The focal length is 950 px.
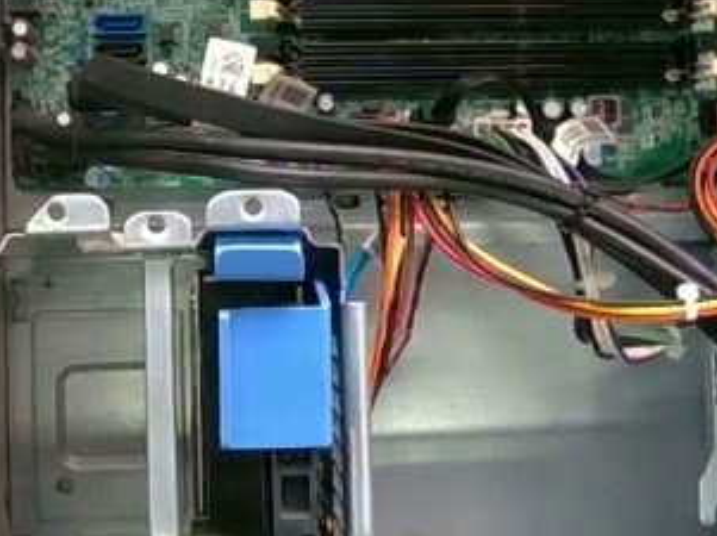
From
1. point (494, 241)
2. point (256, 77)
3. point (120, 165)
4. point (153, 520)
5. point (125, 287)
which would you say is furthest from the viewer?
point (494, 241)

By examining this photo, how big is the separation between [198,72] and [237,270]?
0.16 m

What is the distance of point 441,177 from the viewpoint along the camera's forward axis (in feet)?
0.84

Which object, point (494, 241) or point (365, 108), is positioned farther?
point (494, 241)

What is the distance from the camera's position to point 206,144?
0.24m

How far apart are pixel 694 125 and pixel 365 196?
117 mm

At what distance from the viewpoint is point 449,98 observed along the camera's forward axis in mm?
307

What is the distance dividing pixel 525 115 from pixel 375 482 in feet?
0.45

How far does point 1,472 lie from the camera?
0.30m

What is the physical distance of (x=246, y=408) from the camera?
173 mm

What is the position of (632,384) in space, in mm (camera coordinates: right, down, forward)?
(98, 42, 350)

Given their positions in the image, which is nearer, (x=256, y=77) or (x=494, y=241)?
(x=256, y=77)

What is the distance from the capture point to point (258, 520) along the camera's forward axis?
7.04 inches

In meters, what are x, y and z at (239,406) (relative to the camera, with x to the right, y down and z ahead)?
(-0.022, 0.025, 0.173)

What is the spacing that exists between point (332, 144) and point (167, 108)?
0.148 feet

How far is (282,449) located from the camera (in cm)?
17.6

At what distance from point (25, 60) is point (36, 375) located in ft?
0.35

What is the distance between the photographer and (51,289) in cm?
31.7

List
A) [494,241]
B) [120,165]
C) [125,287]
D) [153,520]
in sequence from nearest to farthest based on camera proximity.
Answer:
[153,520] → [120,165] → [125,287] → [494,241]

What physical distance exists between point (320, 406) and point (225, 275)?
3.0 centimetres

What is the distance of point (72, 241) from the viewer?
177 millimetres

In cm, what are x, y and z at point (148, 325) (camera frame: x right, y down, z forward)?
(-3.9, 1.1, 17.5)
